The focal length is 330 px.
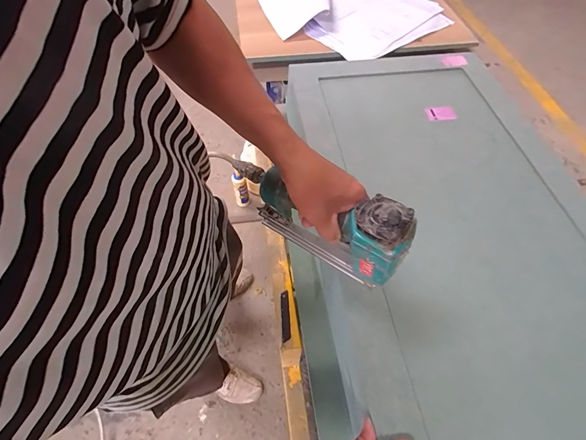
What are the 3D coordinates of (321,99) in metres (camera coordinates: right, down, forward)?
(0.065, -0.273, 0.740)

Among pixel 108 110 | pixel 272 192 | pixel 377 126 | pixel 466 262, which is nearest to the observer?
pixel 108 110

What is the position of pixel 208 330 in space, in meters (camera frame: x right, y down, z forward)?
(-0.120, 0.157, 0.461)

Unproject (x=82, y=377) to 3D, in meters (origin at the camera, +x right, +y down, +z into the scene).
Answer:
(-0.139, 0.104, 0.213)

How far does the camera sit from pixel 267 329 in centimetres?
120.9

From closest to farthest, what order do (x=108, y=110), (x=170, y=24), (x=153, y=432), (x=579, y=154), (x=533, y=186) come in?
(x=108, y=110), (x=170, y=24), (x=533, y=186), (x=153, y=432), (x=579, y=154)

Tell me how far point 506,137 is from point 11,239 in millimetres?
800

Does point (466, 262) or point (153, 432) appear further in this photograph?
point (153, 432)

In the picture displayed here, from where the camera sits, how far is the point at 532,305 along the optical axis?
0.480 metres

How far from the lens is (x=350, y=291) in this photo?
484 mm

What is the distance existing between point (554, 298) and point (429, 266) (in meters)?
0.184

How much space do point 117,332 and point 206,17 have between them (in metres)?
0.300

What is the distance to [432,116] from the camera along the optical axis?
710 mm

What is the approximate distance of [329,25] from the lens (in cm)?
105.7

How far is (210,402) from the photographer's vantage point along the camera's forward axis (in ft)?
3.489

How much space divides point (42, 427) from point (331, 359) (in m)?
0.471

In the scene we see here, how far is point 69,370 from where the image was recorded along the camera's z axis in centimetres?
20.2

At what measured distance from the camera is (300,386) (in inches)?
29.25

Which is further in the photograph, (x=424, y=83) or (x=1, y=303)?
(x=424, y=83)

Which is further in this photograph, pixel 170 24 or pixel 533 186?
pixel 533 186

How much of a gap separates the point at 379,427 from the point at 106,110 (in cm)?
42.5

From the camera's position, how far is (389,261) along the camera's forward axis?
33.7cm

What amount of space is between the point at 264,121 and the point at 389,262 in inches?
7.67
